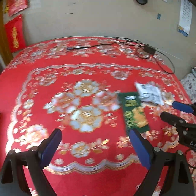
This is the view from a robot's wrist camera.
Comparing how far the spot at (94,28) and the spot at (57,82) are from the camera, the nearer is the spot at (57,82).
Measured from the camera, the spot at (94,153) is 13.3 cm away.
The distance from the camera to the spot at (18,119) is 14.5 cm.
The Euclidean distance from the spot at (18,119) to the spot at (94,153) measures 17.7 cm.
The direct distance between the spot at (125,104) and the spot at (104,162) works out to 11.9 cm.
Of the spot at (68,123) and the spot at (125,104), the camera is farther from the spot at (125,104).
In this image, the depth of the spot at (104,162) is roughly 12.5 cm.
